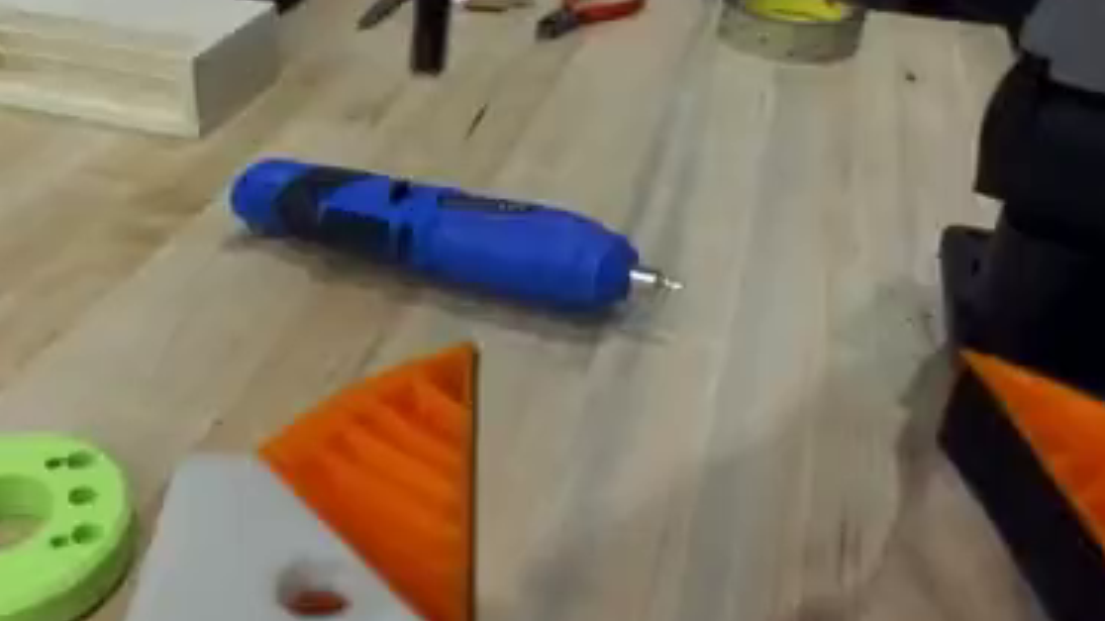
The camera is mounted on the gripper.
The screwdriver at (524, 251) is roughly 42mm across.
The overall length of the screwdriver at (524, 251) works out to 227mm.
The Euclidean distance from the tape roll at (788, 22) to the screwdriver at (524, 251) measures 416mm.
Looking at the wooden block at (147, 57) and the screwdriver at (524, 251), the one further back is the wooden block.
